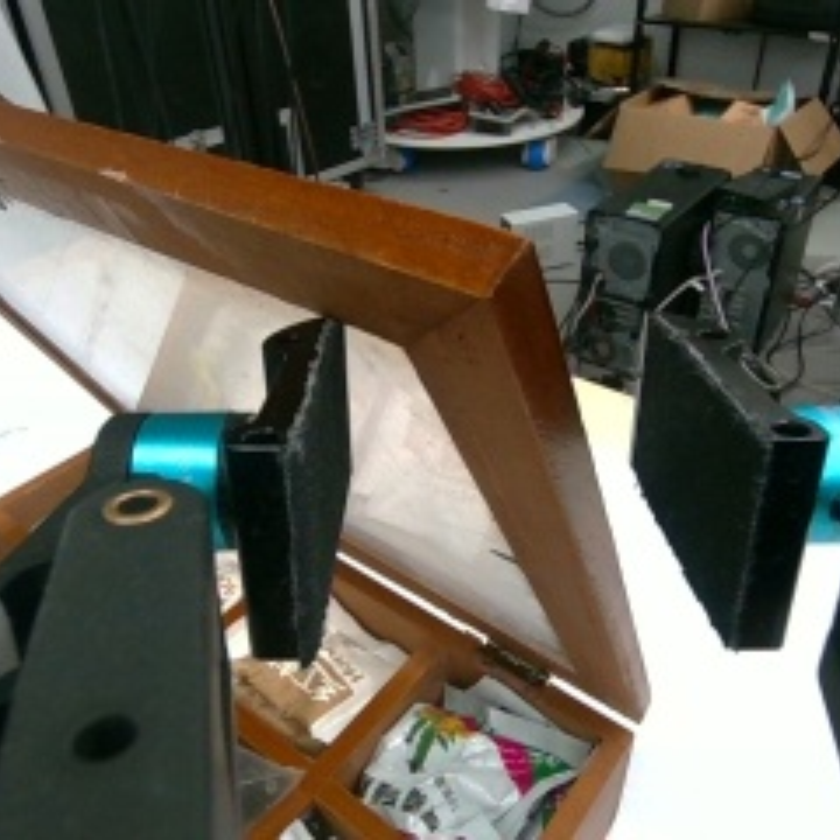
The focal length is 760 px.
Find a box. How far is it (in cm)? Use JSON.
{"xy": [687, 120], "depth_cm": 230.2}
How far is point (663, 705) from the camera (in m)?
0.28
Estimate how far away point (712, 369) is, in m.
0.09
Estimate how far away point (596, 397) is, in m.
0.46
